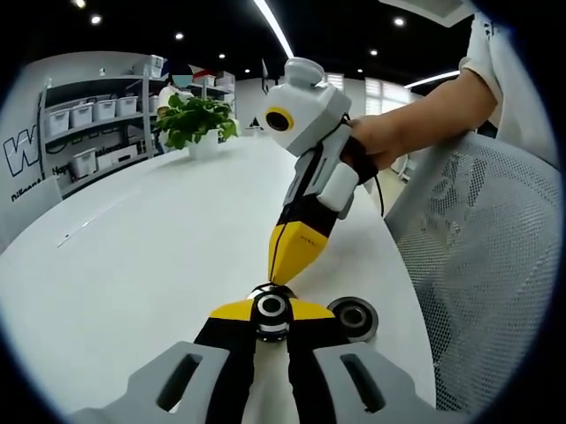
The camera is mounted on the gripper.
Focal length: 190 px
[request] Find a small metal wheel and give the pixel.
[reply] 271,311
